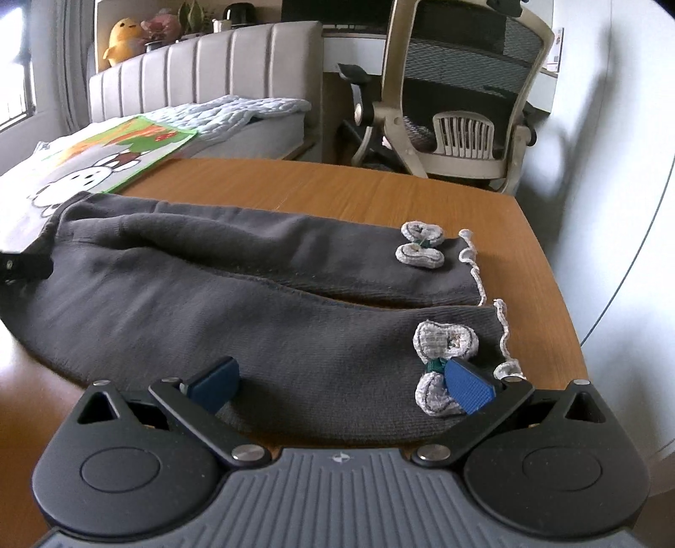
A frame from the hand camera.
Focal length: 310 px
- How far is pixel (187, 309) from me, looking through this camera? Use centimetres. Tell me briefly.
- That's 16.6 centimeters.
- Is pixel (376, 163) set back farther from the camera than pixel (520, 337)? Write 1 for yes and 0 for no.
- 1
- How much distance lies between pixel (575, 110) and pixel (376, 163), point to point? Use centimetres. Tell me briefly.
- Close to 73.6 centimeters.
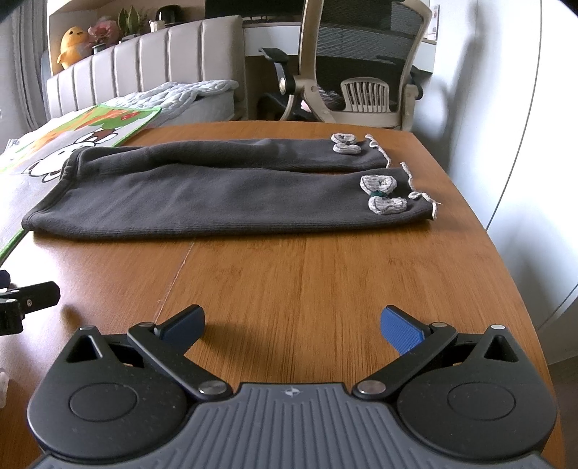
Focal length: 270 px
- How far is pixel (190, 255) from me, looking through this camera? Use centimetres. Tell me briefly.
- That's 19.4 centimeters.
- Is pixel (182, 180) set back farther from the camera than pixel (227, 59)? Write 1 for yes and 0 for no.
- 0
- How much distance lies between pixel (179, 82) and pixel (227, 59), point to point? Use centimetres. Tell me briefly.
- Close to 27.6 centimeters.
